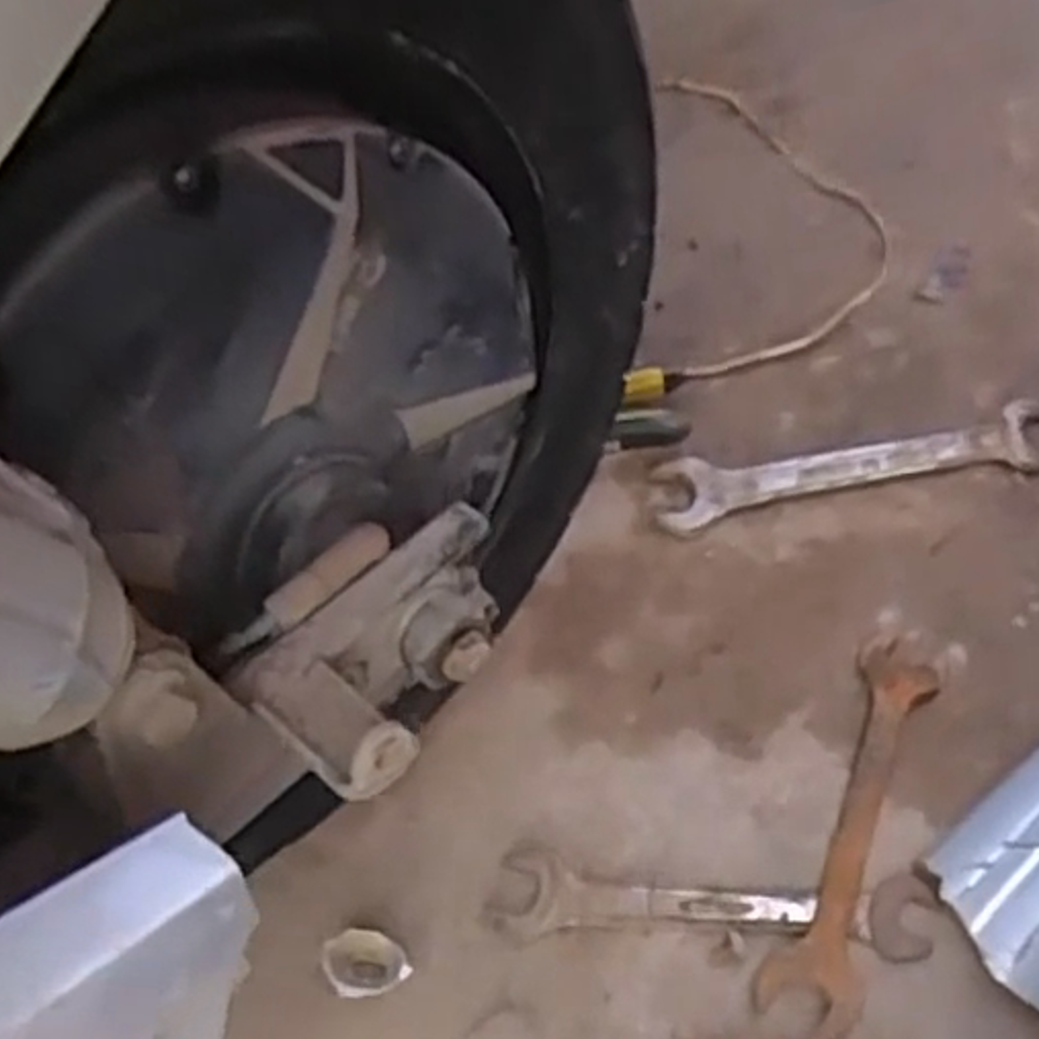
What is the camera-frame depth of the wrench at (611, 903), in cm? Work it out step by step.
Edge pixels: (498, 884), (932, 909)
Actual span across the line of sight ≈ 18.8 cm
Span in the image = √((932 - 498)² + (909 - 884)²) = 435 px
Focal length ≈ 1290 px
Distance = focal length · actual span / span in the image = 1290 · 18.8 / 435 = 55.8 cm
